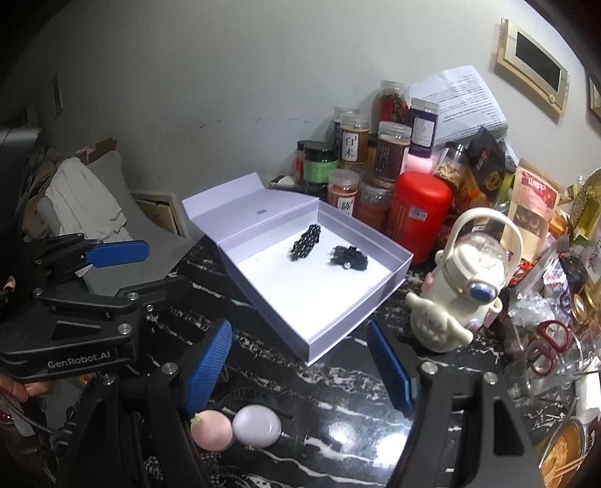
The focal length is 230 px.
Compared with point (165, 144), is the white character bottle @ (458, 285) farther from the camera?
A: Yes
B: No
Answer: B: No
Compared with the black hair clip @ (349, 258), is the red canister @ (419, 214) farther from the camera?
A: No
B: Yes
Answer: A: No
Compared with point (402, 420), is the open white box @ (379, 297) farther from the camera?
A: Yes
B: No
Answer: A: Yes
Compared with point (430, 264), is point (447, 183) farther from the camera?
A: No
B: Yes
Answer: A: No
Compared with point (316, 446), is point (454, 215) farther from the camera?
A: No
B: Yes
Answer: B: Yes
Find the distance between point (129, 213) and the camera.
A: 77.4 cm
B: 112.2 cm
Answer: A: 77.4 cm
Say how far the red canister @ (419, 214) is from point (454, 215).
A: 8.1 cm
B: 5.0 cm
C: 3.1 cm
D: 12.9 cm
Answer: A: 8.1 cm
